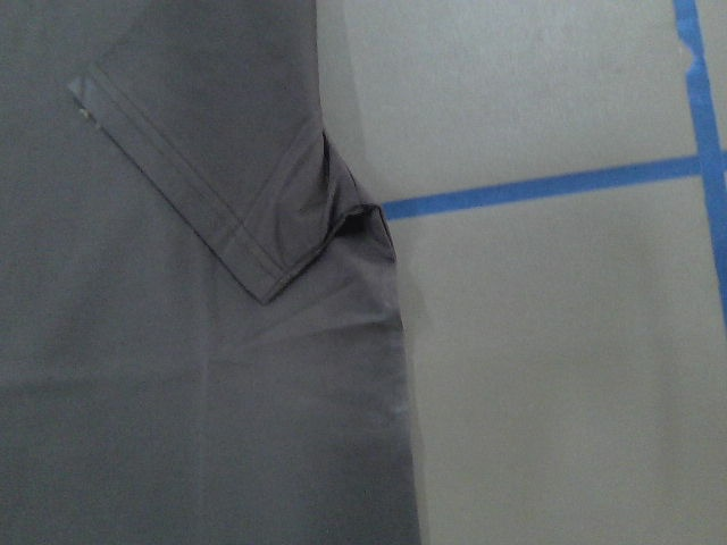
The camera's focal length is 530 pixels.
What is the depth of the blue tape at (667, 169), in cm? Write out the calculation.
Physical size ≈ 14.9 cm
Opposite edges: (385, 211), (698, 164)
Apparent size = √((698 − 385)² + (211 − 164)²) = 317 px
Depth = focal length × physical size / apparent size = 530 × 14.9 / 317 = 24.9 cm
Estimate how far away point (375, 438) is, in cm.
26.4
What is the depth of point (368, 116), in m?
0.274
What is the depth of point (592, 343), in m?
0.249
